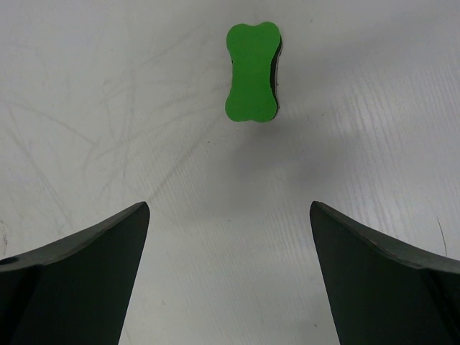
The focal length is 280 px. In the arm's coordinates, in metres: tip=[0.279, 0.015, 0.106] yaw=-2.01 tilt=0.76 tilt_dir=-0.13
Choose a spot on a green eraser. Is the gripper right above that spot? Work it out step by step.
Green eraser: at (251, 72)
Spot straight below the gripper: (261, 178)
Gap right in the image ≈ -0.005 m
Gap up in the image ≈ 0.084 m
Image right, in the arm's axes = (cos(yaw), sin(yaw)) = (cos(-2.01), sin(-2.01)) = (-0.425, -0.905)
Image up, in the arm's axes = (-sin(yaw), cos(yaw)) = (0.905, -0.425)
Move = gap right × image right + gap up × image up = -0.005 × (-0.425, -0.905) + 0.084 × (0.905, -0.425) = (0.078, -0.031) m
New position = tip + move = (0.279, 0.015) + (0.078, -0.031) = (0.357, -0.016) m
Length of the move = √(0.078² + (-0.031)²) = 0.084 m
Lined up (within 0.02 m)? 0.084 ≥ 0.02, so no
